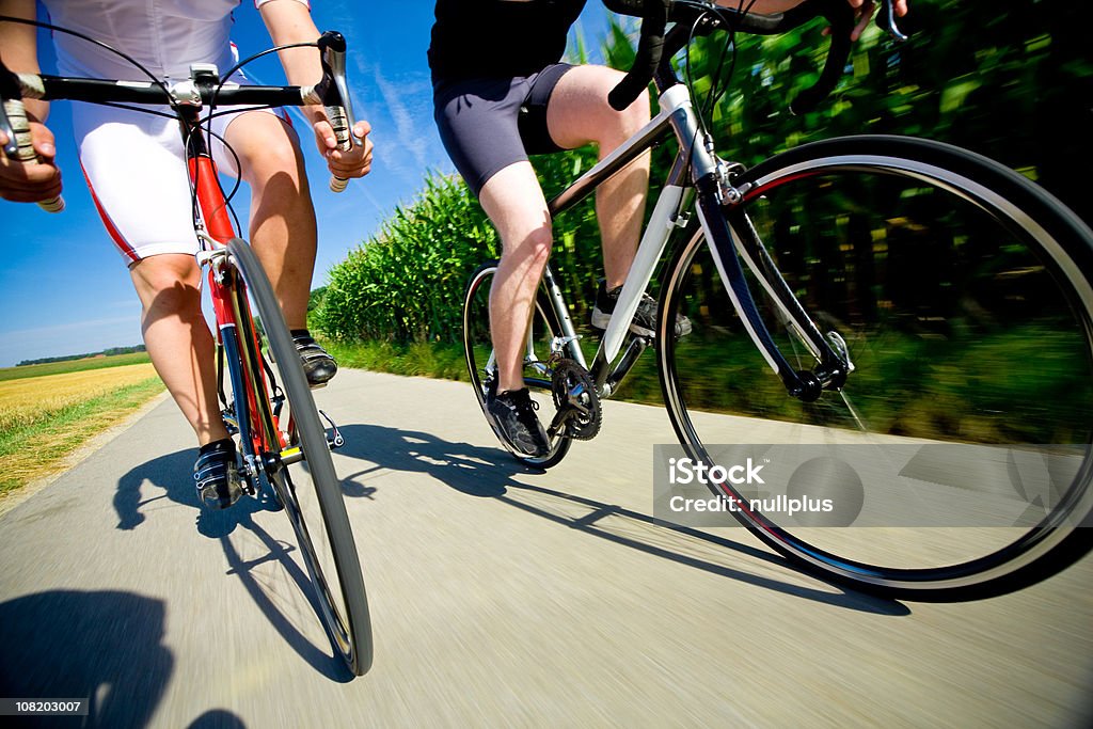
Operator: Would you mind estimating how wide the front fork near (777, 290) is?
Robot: 92 mm
